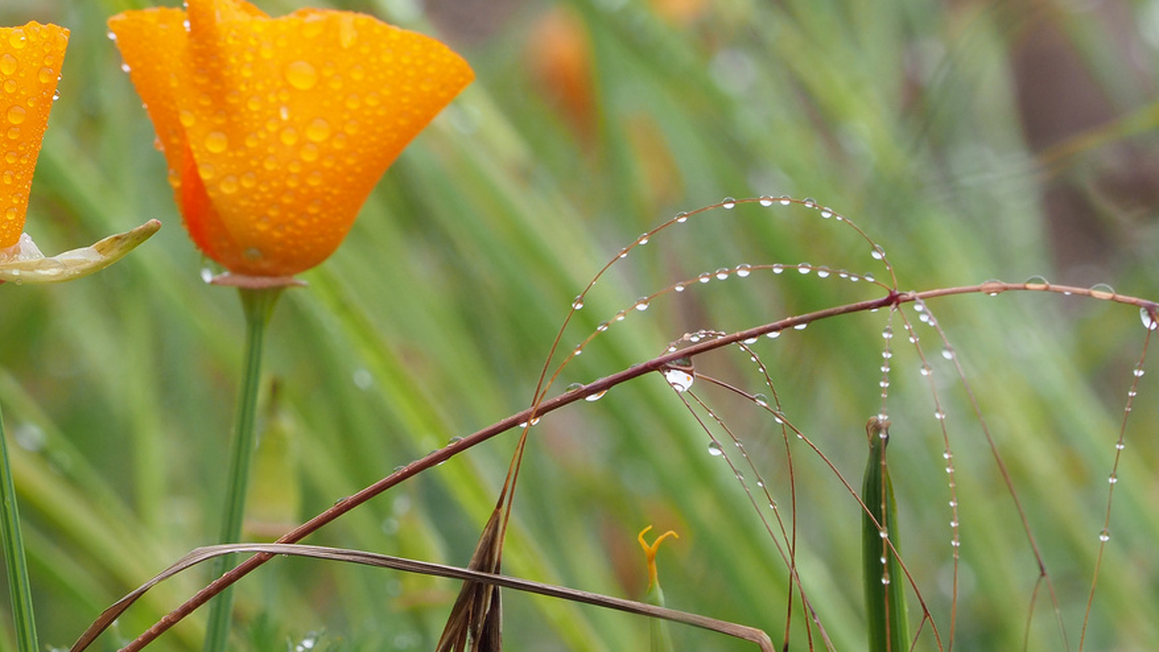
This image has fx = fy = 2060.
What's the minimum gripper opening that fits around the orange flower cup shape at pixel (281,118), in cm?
3.4
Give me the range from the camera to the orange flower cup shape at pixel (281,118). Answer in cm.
25.2
